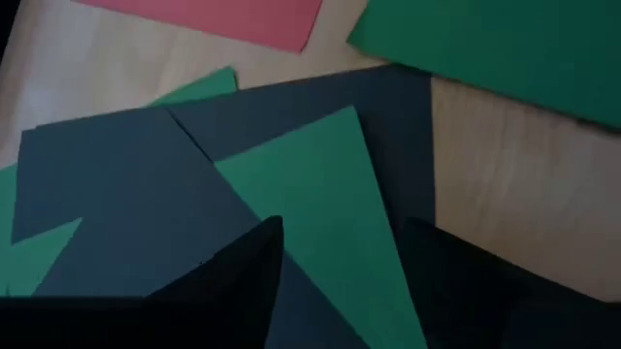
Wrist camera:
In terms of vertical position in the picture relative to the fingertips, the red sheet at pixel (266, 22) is further up.
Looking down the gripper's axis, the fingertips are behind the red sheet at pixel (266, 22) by 9.9 cm.
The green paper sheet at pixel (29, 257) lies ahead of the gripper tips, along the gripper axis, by 10.8 cm.
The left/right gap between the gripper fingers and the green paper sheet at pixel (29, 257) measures 23.0 cm to the left.
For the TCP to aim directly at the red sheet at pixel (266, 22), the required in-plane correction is 3.7 cm to the left and 7.7 cm up.
